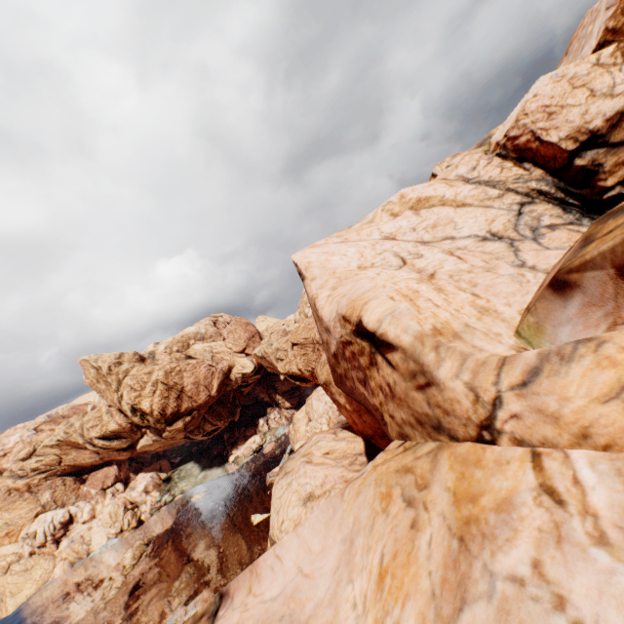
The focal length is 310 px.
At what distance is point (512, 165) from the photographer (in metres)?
16.7

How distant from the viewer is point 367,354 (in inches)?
370

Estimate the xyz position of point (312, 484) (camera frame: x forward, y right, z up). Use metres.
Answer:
(20.44, 0.03, -11.27)

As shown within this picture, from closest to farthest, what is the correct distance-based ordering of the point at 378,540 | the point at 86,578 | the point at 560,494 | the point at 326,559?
1. the point at 560,494
2. the point at 378,540
3. the point at 326,559
4. the point at 86,578

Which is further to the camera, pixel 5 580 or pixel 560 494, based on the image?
pixel 5 580

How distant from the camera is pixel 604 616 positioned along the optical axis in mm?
3248

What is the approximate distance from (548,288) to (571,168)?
11.3 meters

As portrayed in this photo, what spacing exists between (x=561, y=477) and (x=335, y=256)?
10.6 meters

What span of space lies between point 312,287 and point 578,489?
9370mm

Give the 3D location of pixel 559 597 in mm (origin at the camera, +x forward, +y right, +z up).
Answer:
(3604, 2855, -3294)

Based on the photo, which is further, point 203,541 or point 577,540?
point 203,541

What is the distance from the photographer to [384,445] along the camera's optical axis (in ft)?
67.6

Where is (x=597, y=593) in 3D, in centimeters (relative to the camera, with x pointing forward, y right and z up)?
(340, 311, -307)

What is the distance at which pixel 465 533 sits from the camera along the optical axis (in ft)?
16.1

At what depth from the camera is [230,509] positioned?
62.1 metres

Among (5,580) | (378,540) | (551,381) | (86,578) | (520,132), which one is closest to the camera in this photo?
(551,381)

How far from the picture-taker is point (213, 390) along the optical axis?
78125 millimetres

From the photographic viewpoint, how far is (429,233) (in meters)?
15.2

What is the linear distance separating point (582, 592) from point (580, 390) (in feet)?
9.33

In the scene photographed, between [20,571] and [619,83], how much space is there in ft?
418

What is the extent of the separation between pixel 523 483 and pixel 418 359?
117 inches

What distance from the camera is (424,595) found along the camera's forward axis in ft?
15.5

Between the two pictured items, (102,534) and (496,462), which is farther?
(102,534)
